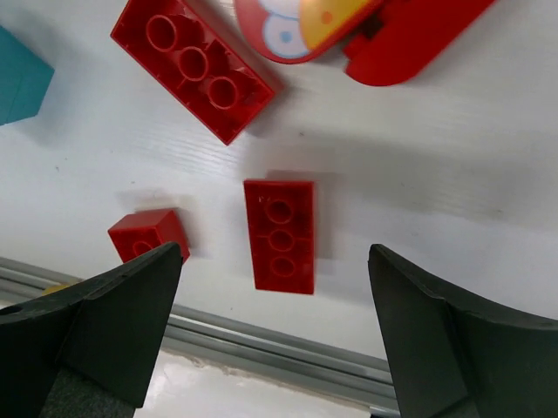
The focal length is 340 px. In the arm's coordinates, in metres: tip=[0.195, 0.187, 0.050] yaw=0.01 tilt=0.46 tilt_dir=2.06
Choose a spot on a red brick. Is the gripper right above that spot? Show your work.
Red brick: pixel (280, 236)
Spot straight below the gripper: (283, 229)
Offset right in the picture ~ -0.003 m
Offset up in the picture ~ -0.006 m
Picture right, in the arm's axes = (cos(yaw), sin(yaw)) = (cos(0.01), sin(0.01)) = (1.000, 0.010)
Picture up, in the arm's axes = (-sin(yaw), cos(yaw)) = (-0.010, 1.000)
Move = offset right * picture right + offset up * picture up = -0.003 * (1.000, 0.010) + (-0.006) * (-0.010, 1.000) = (-0.003, -0.006) m
Goal = tip + move = (0.195, 0.187) + (-0.003, -0.006) = (0.192, 0.181) m
Distance to move = sqrt((-0.003)**2 + (-0.006)**2) = 0.007 m
Lined up (within 0.02 m)? 0.007 < 0.02, so yes
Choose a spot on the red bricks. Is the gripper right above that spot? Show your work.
Red bricks: pixel (284, 252)
Spot straight below the gripper: (283, 229)
Offset right in the picture ~ 0.000 m
Offset up in the picture ~ -0.014 m
Picture right, in the arm's axes = (cos(yaw), sin(yaw)) = (cos(0.01), sin(0.01)) = (1.000, 0.010)
Picture up, in the arm's axes = (-sin(yaw), cos(yaw)) = (-0.010, 1.000)
Move = offset right * picture right + offset up * picture up = 0.000 * (1.000, 0.010) + (-0.014) * (-0.010, 1.000) = (0.000, -0.014) m
Goal = tip + move = (0.195, 0.187) + (0.000, -0.014) = (0.195, 0.173) m
Distance to move = sqrt(0.000**2 + (-0.014)**2) = 0.014 m
Lined up (within 0.02 m)? 0.014 < 0.02, so yes
